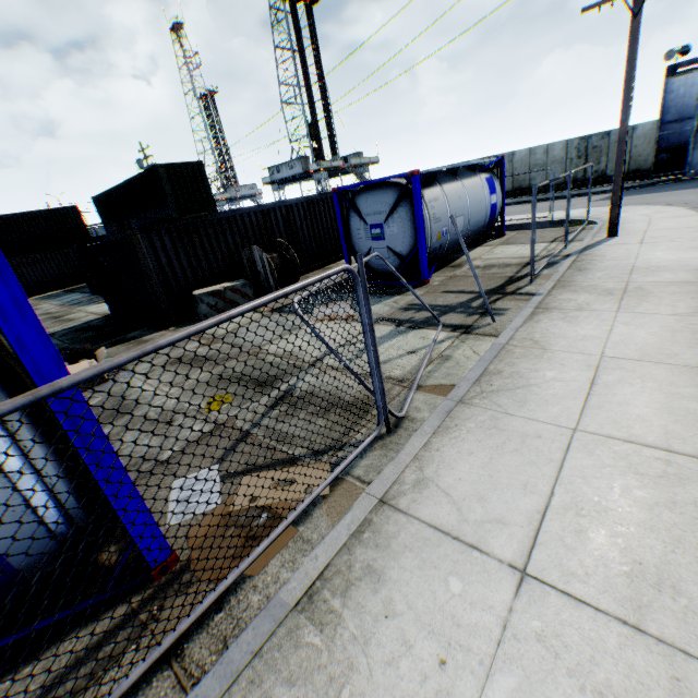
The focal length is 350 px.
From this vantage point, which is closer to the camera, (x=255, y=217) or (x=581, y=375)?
(x=581, y=375)

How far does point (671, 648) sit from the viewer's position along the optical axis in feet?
6.82

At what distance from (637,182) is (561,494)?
2859cm

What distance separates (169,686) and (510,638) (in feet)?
7.57

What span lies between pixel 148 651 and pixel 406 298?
322 inches

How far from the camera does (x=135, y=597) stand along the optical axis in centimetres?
300

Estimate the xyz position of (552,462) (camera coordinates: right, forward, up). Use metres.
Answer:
(2.03, 3.48, -1.14)

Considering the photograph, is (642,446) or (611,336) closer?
(642,446)

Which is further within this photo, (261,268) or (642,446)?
(261,268)

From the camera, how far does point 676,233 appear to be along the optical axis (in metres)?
10.1

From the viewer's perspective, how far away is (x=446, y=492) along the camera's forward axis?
11.1 ft

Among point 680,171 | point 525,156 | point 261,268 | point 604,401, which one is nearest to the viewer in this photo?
point 604,401

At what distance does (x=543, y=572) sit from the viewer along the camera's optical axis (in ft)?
8.50

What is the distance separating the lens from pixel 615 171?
10.4 m

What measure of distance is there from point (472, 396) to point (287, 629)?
3.37 meters

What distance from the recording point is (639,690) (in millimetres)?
1946

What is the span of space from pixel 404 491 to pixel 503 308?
5.29m

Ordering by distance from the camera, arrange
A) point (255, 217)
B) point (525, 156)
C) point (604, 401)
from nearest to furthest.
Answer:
point (604, 401) → point (255, 217) → point (525, 156)

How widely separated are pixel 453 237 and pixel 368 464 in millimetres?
9345

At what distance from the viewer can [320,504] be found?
3545 millimetres

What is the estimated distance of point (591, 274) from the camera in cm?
833

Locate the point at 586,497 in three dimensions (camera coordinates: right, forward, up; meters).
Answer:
(2.09, 3.07, -1.31)

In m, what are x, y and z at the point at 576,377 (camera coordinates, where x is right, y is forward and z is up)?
(3.06, 4.70, -0.39)
